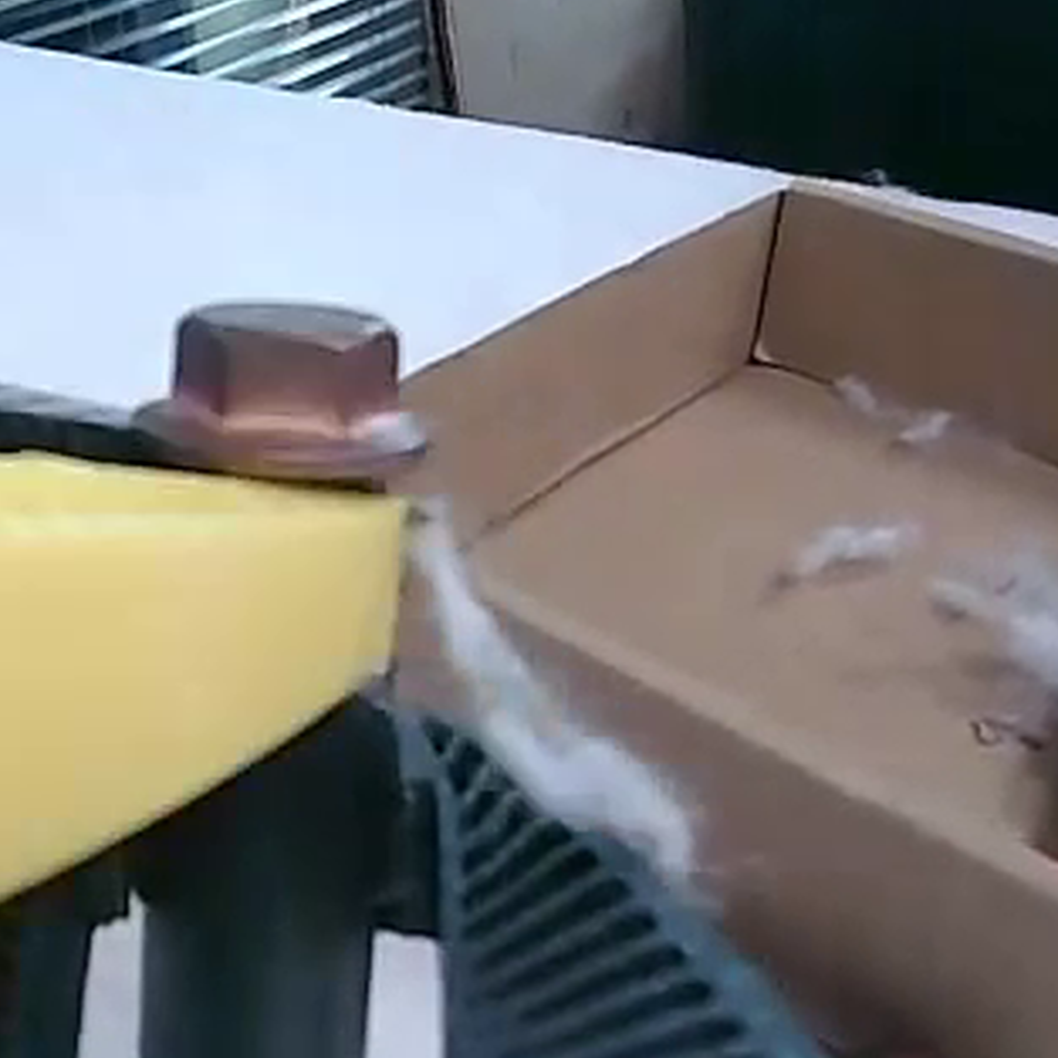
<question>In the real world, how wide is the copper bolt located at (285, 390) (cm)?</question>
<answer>Approximately 1.8 cm.</answer>
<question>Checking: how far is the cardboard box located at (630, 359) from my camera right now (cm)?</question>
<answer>31.9 cm from the camera.</answer>
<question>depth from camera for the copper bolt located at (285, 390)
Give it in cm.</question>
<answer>11.5 cm.</answer>
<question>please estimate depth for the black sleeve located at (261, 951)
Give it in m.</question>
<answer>It's about 0.119 m away.</answer>
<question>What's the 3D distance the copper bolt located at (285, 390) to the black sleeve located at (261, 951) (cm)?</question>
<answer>~4.4 cm</answer>
